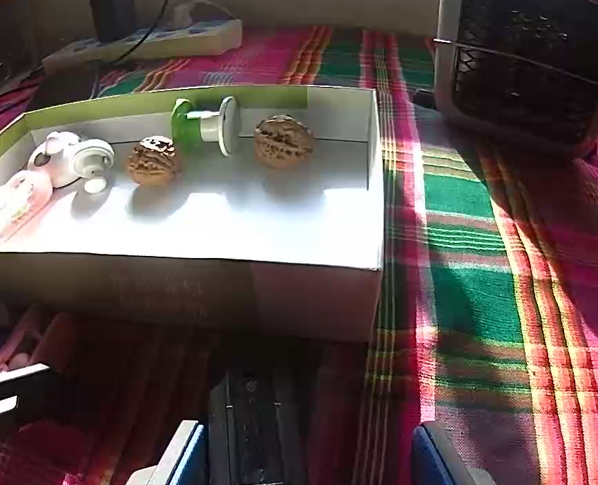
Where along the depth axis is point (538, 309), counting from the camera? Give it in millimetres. 153mm.
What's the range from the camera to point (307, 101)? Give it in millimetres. 234mm.
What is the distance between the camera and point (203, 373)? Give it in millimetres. 135mm.
